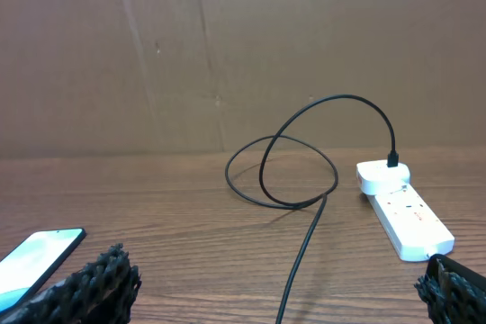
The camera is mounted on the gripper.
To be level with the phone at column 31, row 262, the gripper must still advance 19.6 centimetres.
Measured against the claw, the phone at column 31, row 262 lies left.
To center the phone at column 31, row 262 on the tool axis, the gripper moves 31.0 centimetres left and 18.8 centimetres down.
